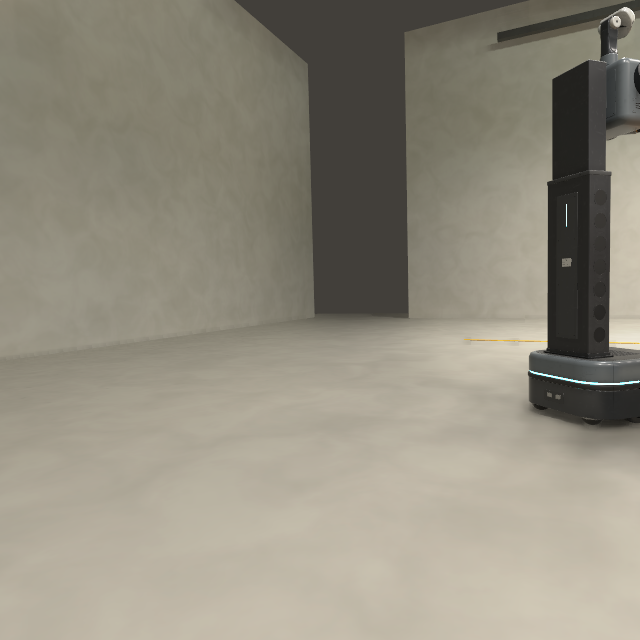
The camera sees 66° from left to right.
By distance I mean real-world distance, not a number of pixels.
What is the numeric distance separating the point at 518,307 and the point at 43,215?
259.28 inches

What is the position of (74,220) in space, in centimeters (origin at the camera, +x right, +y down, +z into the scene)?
(-241.9, -98.0, 487.6)

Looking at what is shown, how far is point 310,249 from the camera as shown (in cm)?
949.4

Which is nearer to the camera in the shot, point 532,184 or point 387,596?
point 387,596

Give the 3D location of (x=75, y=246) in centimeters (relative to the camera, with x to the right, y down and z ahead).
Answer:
(-241.4, -72.6, 488.7)

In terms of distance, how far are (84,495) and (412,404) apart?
1.43m

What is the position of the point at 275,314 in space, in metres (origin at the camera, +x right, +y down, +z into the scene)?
(-0.749, -0.093, 8.332)

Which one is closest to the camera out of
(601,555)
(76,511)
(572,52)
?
(601,555)

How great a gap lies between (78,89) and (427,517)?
5.35 m

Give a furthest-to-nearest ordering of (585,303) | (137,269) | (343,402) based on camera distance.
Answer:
(137,269), (343,402), (585,303)

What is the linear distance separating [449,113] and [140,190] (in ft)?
16.95

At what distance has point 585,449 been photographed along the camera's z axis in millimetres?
1610

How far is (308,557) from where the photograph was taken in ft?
3.30

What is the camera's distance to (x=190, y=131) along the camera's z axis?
6.40 meters

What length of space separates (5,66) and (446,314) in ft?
21.77

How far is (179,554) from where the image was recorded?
1.03 meters

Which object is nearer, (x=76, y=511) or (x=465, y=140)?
(x=76, y=511)

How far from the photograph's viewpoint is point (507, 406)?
2204mm

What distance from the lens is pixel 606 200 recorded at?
6.187 feet

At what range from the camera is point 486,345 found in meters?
4.44

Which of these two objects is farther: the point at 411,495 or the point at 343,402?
the point at 343,402

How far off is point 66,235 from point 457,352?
381.5 centimetres

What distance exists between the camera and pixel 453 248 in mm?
8180
